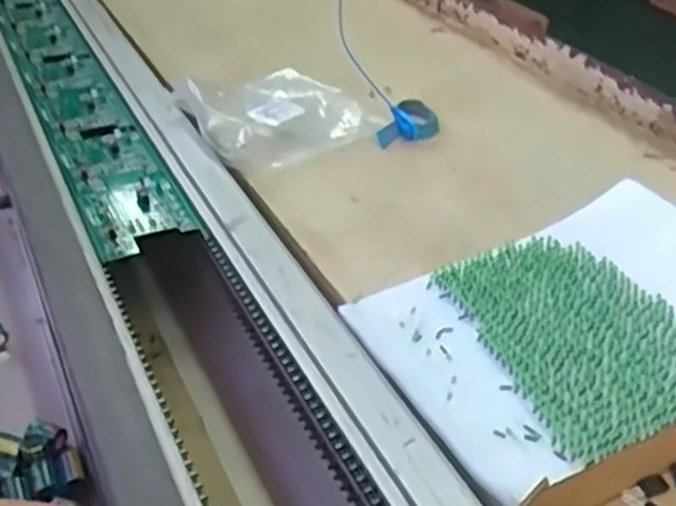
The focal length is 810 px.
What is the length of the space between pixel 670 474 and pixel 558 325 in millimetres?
137

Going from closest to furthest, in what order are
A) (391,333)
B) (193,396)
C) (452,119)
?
(391,333), (193,396), (452,119)

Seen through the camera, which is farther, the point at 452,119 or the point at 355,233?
the point at 452,119

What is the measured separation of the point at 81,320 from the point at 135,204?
0.543ft

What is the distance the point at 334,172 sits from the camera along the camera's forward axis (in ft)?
2.742

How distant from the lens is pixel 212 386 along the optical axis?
815 millimetres

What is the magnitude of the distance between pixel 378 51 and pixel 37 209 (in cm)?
56.3

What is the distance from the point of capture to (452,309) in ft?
2.092

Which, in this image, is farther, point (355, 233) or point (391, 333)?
point (355, 233)

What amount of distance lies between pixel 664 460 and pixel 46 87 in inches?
32.47

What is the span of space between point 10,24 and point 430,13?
2.123 ft

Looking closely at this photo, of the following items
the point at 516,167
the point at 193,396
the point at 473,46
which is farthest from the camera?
the point at 473,46

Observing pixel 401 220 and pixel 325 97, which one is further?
pixel 325 97

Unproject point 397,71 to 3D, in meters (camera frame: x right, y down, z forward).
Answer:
(0.080, -0.245, 1.079)

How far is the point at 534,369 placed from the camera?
0.584m

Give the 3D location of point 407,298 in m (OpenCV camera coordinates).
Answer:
(0.055, 0.036, 0.653)

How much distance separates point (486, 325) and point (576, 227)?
0.495 ft

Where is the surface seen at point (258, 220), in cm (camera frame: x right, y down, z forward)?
(-7.5, -3.1, 75.6)

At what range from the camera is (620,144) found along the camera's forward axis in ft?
2.784

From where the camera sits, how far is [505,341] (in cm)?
60.9

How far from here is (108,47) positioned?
111.9 centimetres

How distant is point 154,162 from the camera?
2.853 feet

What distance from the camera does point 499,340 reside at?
61.0 centimetres
